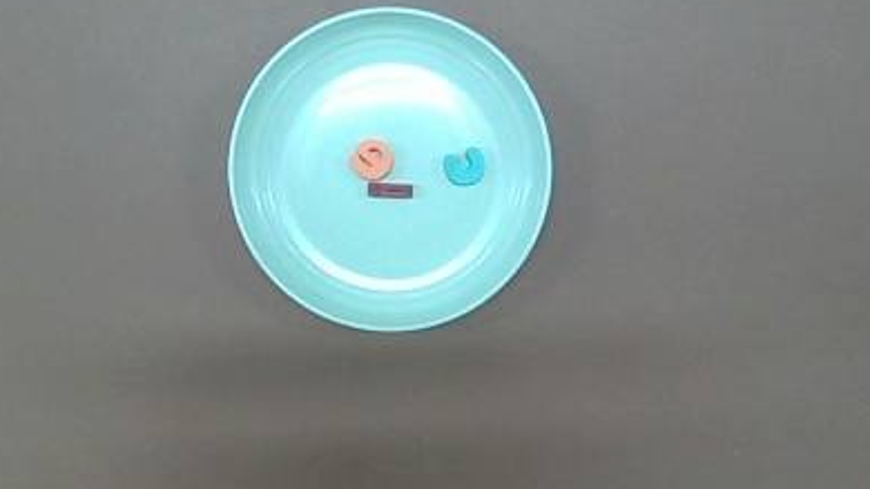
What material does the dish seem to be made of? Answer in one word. Plastic
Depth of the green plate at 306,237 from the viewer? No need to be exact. About 22 inches
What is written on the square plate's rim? The plate is round, with no visible writing.
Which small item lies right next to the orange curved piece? A dark reddish bar
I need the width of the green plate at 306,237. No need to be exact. About 8 inches
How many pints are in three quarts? There are six pints in three quarts.
